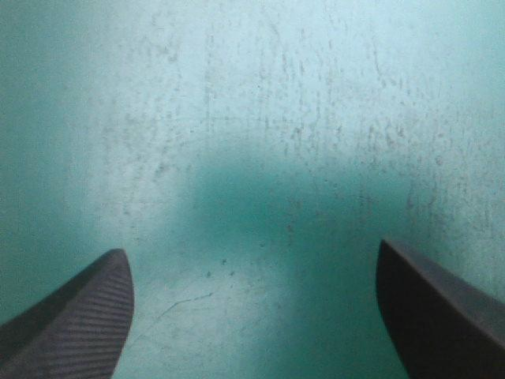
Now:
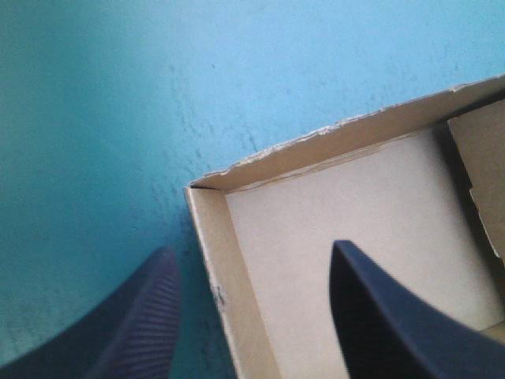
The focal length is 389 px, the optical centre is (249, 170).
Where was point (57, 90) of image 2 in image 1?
out of view
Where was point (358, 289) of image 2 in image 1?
on the gripper
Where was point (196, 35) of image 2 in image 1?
out of view
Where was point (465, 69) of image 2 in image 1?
out of view
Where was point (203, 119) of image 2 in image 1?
[341, 20]
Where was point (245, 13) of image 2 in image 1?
out of view
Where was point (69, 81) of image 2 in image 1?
out of view
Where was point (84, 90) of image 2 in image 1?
out of view
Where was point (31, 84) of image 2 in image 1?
out of view
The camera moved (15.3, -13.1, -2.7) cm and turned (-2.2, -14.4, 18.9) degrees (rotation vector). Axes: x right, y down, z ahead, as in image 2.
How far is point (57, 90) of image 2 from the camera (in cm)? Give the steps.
In image 1: out of view, so can't triangulate
Depth ≈ 33.1 cm
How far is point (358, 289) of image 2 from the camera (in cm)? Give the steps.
In image 1: it moves with the camera, so can't triangulate
Depth ≈ 9.2 cm
